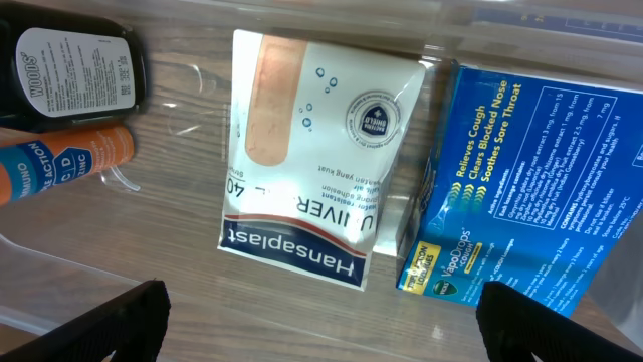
If one sentence says the blue box at column 531, row 181 is not left of centre and another says the blue box at column 531, row 181 is not right of centre, which sentence is wrong, the second or the first?
The second.
Would pulling the orange bottle at column 60, row 165 to the right bring it closer to the centre of the photo?
Yes.
If I add a logo on one half, which half makes it overlap the part of the blue box at column 531, row 181, left or right?
Right.
